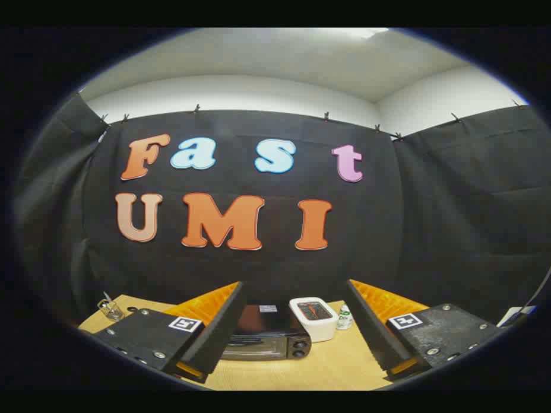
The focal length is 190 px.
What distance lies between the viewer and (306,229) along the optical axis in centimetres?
89.4

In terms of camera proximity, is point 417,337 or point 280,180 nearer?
point 417,337

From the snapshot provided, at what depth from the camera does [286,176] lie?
91.4 centimetres

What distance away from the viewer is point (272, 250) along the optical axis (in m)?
0.863

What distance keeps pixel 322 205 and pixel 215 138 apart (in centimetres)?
65.6

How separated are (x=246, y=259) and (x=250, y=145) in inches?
24.38

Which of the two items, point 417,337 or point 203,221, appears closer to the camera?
point 417,337

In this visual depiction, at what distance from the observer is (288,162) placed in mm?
926

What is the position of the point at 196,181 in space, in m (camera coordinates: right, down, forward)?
(-0.372, -0.138, 0.851)

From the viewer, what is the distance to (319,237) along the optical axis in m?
0.899

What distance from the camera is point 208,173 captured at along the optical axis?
0.863 m

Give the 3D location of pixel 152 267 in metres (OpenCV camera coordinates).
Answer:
(-0.616, 0.325, 0.770)

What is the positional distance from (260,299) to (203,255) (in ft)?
1.176

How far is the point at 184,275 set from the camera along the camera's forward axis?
0.794 m

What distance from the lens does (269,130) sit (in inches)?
36.91

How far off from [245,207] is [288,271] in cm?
39.1

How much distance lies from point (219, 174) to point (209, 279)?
0.558 m

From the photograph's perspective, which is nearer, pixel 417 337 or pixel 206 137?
pixel 417 337

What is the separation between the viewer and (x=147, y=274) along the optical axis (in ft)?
2.491

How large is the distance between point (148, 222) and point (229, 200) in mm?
432

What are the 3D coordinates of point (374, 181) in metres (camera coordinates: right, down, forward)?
(0.558, -0.172, 0.991)
